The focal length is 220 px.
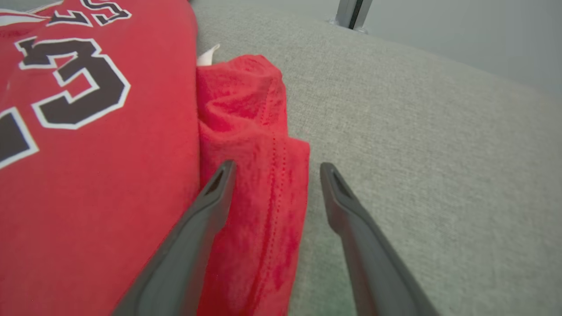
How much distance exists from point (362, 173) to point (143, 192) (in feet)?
0.35

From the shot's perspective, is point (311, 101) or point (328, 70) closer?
point (311, 101)

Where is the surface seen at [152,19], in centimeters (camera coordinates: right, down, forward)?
(-9.0, -9.6, 14.8)

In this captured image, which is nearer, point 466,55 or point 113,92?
point 113,92

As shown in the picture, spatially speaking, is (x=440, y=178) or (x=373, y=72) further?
(x=373, y=72)

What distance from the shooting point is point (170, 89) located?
0.373 feet

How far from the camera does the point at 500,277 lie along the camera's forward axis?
0.10m

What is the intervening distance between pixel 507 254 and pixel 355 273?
0.10 m

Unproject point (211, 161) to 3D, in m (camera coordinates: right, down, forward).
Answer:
(-0.034, 0.003, 0.106)

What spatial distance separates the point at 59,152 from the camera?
8.7cm

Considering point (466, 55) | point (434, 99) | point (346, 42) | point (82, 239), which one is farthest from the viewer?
point (466, 55)

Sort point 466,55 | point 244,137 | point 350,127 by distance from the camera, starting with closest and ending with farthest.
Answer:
point 244,137, point 350,127, point 466,55

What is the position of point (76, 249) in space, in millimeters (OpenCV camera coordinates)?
(-72, 34, 72)

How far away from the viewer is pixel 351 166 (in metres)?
0.12

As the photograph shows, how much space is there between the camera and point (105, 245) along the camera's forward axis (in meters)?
0.07

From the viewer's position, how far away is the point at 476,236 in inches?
4.20

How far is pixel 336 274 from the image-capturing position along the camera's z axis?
92 millimetres

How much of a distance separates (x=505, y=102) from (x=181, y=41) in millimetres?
270

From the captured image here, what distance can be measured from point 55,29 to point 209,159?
13.6cm

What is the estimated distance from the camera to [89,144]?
91mm

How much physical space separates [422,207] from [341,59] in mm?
135

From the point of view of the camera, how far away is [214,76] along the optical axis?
132 millimetres
